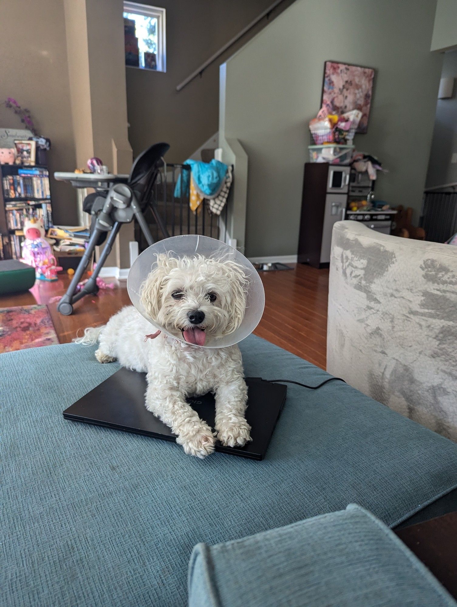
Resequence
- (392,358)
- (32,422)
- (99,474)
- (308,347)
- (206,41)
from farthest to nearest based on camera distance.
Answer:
(206,41) → (308,347) → (392,358) → (32,422) → (99,474)

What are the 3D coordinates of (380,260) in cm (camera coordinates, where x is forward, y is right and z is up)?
(126, 50, 14)

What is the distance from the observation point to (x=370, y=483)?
31.9 inches

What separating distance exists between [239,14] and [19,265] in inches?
197

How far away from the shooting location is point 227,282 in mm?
982

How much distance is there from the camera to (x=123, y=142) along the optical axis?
12.8ft

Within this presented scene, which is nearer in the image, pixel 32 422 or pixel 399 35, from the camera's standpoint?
pixel 32 422

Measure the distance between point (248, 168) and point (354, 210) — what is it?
146 cm

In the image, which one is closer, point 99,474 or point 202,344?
point 99,474

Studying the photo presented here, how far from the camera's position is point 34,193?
15.7 ft

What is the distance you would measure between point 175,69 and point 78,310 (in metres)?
4.24

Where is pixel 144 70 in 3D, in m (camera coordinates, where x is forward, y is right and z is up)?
(5.37, -1.17, 3.22)

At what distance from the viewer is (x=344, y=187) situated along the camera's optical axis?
188 inches

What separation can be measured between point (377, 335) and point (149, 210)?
397 centimetres

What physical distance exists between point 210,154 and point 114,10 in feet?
7.60

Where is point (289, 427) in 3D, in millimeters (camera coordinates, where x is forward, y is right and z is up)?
(974, 152, -312)

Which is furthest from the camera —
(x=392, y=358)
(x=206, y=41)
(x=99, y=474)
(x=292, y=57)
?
(x=206, y=41)

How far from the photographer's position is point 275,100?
15.4ft

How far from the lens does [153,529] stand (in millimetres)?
683

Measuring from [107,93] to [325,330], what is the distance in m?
3.08

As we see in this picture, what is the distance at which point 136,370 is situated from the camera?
1.25m

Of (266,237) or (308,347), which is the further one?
(266,237)

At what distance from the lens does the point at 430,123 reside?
5684mm
